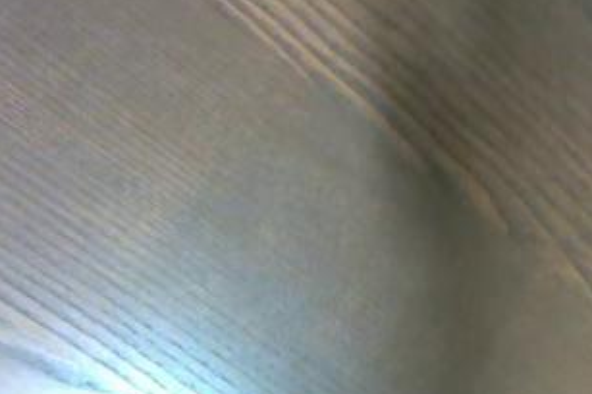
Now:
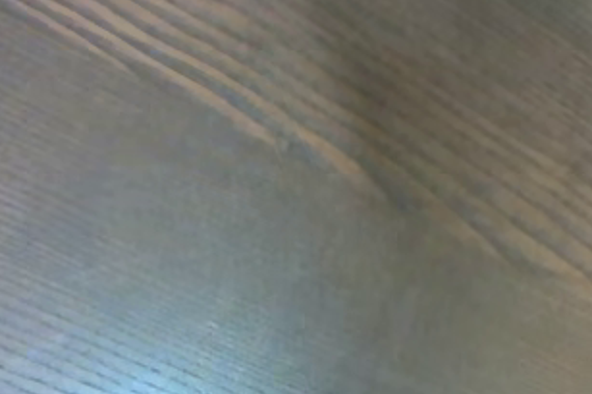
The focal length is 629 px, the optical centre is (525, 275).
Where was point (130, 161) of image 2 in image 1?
[293, 160]
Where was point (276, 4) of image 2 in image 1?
[443, 42]
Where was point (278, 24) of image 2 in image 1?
[441, 59]
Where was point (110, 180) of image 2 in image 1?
[274, 175]
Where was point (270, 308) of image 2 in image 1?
[389, 314]
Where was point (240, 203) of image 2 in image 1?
[380, 214]
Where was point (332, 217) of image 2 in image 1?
[457, 240]
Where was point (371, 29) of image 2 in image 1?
[519, 77]
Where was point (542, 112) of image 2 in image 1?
out of view
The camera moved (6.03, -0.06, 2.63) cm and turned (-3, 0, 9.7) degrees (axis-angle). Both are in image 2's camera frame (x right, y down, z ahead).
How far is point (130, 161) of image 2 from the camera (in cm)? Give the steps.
Match in image 1: (293, 160)
Lens distortion: small
Without the rotation = (293, 160) rotated by (3, 0, -9.7) degrees = (272, 167)
Shift in x = 272 - 130 = 142 px
Pixels from centre = 272 - 525 = -253 px
Depth = (focal length × move right - pixels from centre × move ahead) / shift = (629 × 6.03 - (-253) × 2.63) / 142 = (3792.87 - (-665.39)) / 142 = 4458.26 / 142 = 31.4 cm
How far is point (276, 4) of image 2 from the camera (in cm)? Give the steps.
Match in image 1: (443, 42)
Lens distortion: small
Without the rotation = (443, 42) rotated by (3, 0, -9.7) degrees = (400, 22)
Shift in x = 400 - 276 = 124 px
Pixels from centre = 400 - 525 = -125 px
Depth = (focal length × move right - pixels from centre × move ahead) / shift = (629 × 6.03 - (-125) × 2.63) / 124 = (3792.87 - (-328.75)) / 124 = 4121.62 / 124 = 33.2 cm
